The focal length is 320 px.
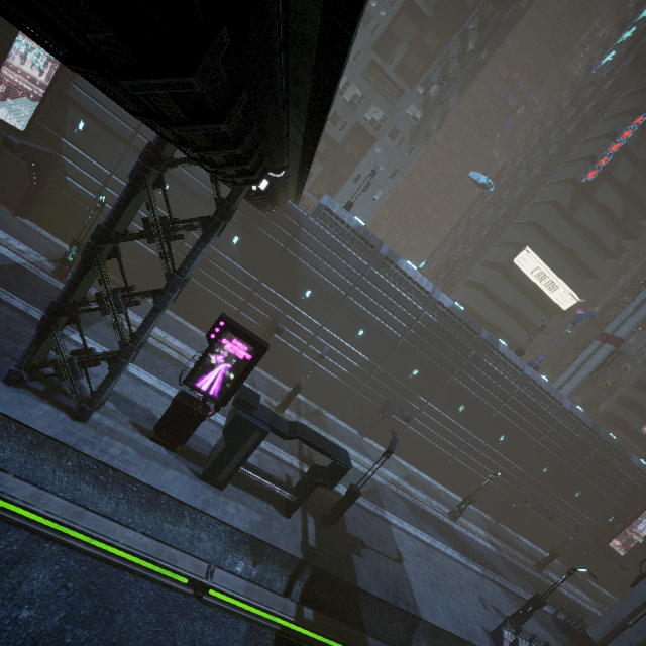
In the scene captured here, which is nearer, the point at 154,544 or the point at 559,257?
the point at 154,544

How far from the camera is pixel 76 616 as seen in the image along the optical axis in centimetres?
846

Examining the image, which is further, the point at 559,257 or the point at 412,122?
the point at 559,257

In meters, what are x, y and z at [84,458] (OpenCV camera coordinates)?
(-8.17, 4.65, 11.05)

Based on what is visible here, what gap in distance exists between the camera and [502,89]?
5706 cm

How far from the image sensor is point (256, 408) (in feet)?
42.7

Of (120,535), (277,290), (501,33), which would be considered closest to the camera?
(120,535)

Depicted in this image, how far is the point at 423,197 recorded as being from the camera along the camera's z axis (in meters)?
62.0

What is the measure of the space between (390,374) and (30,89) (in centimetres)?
3156

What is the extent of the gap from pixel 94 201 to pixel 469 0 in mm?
41063

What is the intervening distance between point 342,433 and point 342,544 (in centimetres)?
1104

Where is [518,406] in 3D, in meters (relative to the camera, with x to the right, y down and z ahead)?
(18.08, 7.71, 29.91)

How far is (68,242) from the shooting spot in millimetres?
22641

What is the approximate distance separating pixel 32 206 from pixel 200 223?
60.0 feet

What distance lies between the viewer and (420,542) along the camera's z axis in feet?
66.7

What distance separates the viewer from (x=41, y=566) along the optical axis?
8820 mm

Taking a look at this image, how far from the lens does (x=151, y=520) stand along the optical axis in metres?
11.4

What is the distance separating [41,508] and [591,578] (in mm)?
54464

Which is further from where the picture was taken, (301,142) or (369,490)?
(369,490)

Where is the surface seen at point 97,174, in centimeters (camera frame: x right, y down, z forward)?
(-1504, -992, 2153)

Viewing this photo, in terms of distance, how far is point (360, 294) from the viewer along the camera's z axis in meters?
25.5

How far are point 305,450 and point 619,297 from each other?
53.2 m

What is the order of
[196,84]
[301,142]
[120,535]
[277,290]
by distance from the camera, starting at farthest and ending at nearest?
1. [277,290]
2. [120,535]
3. [301,142]
4. [196,84]
